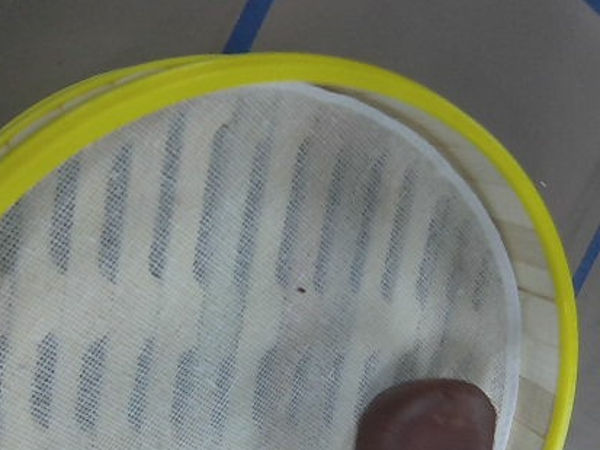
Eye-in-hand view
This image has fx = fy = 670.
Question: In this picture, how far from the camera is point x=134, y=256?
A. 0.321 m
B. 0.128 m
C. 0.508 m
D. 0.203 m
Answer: D

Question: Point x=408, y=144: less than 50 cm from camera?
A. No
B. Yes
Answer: B

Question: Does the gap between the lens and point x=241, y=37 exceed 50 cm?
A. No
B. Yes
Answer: A

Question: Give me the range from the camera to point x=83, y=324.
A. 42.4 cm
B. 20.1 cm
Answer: B

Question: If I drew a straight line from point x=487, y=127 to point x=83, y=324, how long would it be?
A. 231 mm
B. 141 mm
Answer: A

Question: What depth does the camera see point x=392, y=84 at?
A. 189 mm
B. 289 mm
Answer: A

